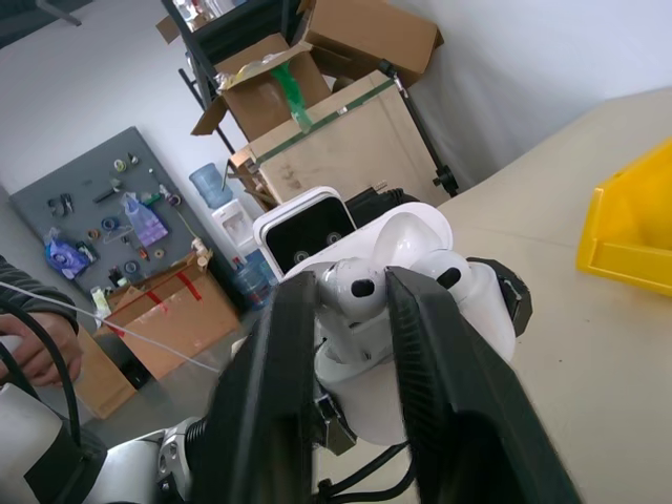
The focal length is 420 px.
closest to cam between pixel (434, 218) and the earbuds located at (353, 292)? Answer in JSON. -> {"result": "earbuds located at (353, 292)"}
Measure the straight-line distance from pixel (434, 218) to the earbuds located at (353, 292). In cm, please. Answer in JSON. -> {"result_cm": 5.3}
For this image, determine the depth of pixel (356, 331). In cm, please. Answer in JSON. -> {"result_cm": 10.3}
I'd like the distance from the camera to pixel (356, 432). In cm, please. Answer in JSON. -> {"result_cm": 11.5}
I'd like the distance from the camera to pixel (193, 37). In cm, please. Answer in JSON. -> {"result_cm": 109.0}
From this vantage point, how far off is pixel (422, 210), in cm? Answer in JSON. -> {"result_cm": 13.9}
